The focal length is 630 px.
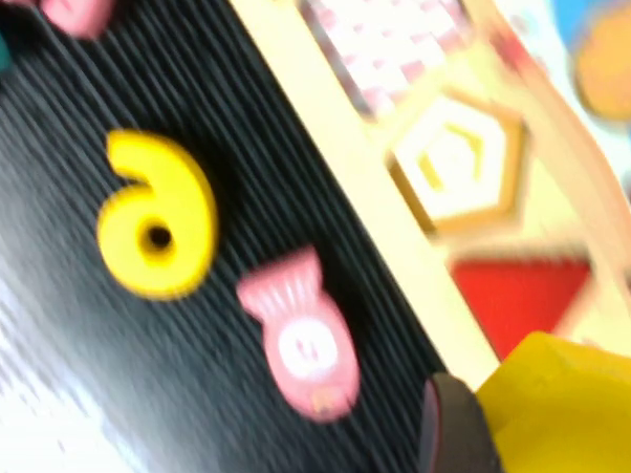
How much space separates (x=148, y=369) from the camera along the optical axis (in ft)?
0.611

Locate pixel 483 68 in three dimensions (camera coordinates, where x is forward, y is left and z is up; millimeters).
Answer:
(167, -44, 44)

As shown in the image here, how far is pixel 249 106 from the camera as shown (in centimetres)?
16.9

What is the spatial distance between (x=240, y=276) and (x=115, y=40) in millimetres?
71

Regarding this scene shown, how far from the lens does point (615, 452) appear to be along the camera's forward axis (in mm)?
115

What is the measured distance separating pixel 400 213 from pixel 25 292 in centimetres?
10.9

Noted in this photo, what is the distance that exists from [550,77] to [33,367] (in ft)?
0.544

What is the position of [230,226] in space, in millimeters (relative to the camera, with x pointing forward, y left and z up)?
(176, 24, 3)

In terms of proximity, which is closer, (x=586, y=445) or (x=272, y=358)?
(x=586, y=445)

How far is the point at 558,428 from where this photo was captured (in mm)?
115

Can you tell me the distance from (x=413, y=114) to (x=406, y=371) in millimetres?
74

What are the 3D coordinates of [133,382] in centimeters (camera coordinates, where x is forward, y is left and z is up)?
(18.7, 5.4, -4.3)

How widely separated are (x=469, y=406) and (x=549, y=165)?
96 millimetres

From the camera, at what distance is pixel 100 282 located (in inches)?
7.08

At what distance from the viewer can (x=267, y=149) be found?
17.1cm

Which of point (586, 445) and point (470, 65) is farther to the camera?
point (470, 65)

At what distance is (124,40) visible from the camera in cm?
16.5

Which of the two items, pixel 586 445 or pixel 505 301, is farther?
pixel 505 301

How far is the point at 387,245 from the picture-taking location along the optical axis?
0.178m

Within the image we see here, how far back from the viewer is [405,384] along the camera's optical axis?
188 millimetres

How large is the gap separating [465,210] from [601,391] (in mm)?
72
